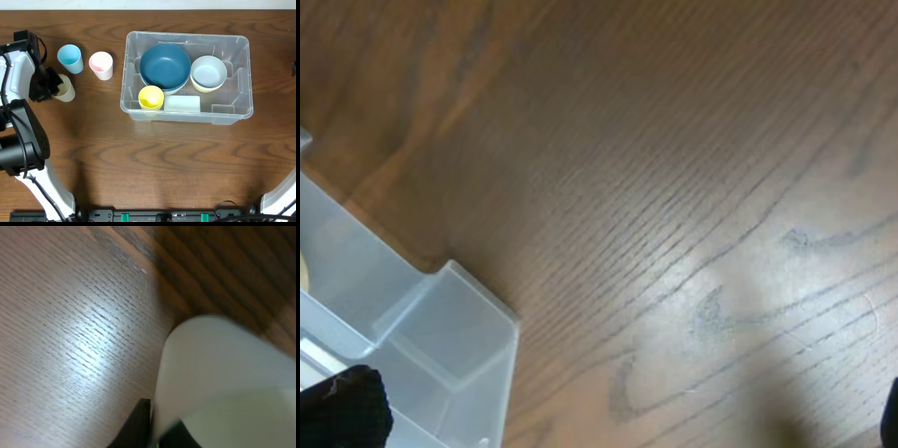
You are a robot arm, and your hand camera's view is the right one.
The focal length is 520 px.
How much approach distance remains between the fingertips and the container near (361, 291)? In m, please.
0.209 m
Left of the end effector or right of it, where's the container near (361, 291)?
Left
